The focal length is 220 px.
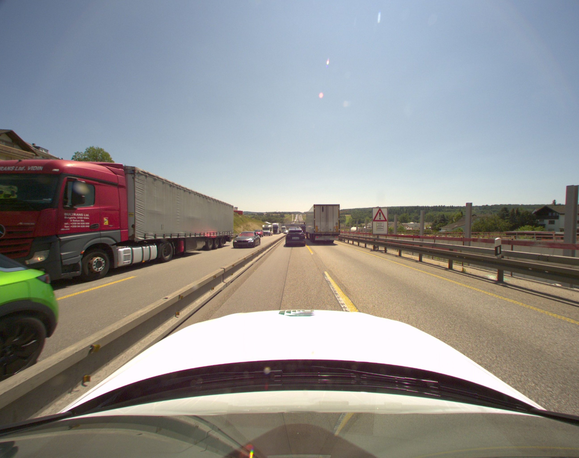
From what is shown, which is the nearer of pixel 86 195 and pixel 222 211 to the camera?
pixel 86 195

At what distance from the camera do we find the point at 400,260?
10.3m

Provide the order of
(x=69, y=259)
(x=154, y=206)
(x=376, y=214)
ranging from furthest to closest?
(x=376, y=214)
(x=154, y=206)
(x=69, y=259)

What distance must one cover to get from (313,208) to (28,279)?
19.7 m

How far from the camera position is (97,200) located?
662 cm

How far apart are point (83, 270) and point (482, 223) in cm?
9519

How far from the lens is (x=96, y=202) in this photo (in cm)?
726

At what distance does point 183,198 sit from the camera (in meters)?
12.1

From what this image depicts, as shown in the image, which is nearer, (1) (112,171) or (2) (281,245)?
(1) (112,171)

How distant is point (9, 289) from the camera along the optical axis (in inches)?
87.9

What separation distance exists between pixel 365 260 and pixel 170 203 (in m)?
9.91

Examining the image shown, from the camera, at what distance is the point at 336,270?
7925mm

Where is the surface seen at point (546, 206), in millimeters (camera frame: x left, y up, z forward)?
(-85509, 6961, 73207)

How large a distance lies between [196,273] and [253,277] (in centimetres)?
226

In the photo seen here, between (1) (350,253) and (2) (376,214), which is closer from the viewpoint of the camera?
(1) (350,253)

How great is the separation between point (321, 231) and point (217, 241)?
9.71 meters

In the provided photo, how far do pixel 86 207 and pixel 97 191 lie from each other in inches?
22.4

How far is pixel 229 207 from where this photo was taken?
20.6 m

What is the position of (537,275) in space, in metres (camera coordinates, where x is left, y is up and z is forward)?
(-5.60, -1.09, 4.97)

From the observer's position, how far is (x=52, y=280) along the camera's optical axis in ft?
8.48

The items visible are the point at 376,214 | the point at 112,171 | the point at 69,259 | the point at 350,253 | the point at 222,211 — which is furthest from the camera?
the point at 222,211

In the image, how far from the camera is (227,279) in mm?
6058

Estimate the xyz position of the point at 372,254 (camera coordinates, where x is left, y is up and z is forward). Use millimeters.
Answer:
(-4642, -1555, 12654)
